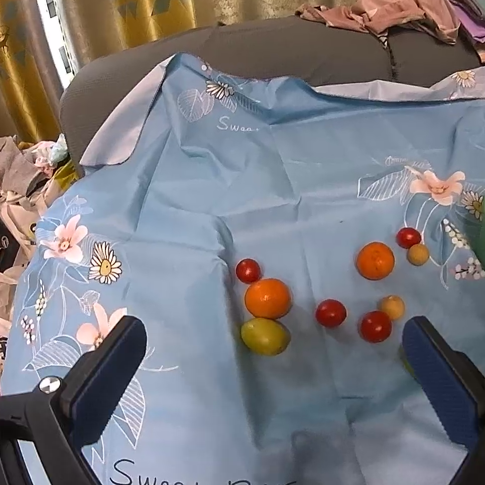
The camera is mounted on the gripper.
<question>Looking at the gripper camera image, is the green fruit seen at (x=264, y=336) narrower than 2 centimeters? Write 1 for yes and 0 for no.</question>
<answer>0</answer>
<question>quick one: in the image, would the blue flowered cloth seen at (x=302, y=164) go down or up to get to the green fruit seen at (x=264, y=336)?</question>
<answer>down</answer>
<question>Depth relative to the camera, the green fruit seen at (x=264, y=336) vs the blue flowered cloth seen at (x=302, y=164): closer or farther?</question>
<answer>closer</answer>
